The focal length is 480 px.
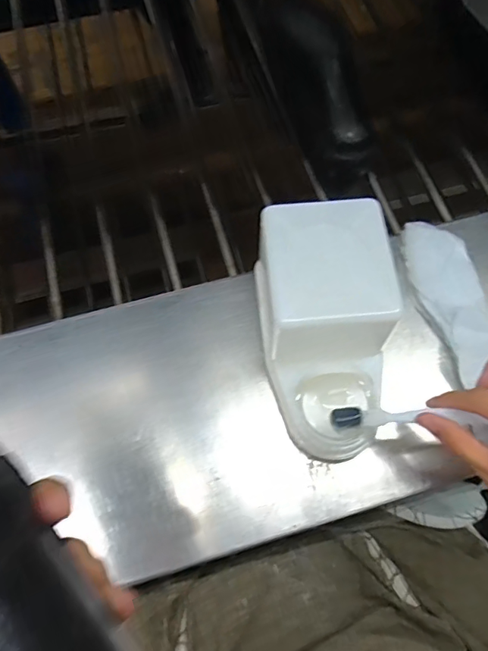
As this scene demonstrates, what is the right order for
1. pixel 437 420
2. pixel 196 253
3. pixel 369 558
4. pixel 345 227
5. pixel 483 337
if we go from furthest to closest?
pixel 196 253 → pixel 369 558 → pixel 483 337 → pixel 345 227 → pixel 437 420

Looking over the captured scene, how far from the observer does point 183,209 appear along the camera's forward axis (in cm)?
79.6

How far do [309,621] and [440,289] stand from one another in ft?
1.109

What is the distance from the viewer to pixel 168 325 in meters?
0.485

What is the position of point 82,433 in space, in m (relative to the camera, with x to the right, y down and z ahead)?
(-0.153, 0.102, 0.457)

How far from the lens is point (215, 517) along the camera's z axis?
48.0 cm

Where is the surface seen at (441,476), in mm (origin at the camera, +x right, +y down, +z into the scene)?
(163, 124, 394)

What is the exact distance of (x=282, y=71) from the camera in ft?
1.944

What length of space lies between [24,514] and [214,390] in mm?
319

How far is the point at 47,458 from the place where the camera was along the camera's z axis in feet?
1.429

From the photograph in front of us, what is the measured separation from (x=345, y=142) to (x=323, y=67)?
0.102 metres

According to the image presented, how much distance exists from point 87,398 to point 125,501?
0.106m

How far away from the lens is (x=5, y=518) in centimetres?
17.2

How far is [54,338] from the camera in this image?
44.5 centimetres

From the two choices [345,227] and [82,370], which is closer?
[345,227]

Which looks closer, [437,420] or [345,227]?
[437,420]

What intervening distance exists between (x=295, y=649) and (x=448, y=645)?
0.135 meters

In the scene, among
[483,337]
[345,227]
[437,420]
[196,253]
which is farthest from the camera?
[196,253]

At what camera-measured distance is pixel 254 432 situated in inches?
19.43

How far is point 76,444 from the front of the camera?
45.2 centimetres

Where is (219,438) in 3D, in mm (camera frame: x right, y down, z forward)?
(-25, 116, 495)

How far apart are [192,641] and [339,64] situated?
622mm
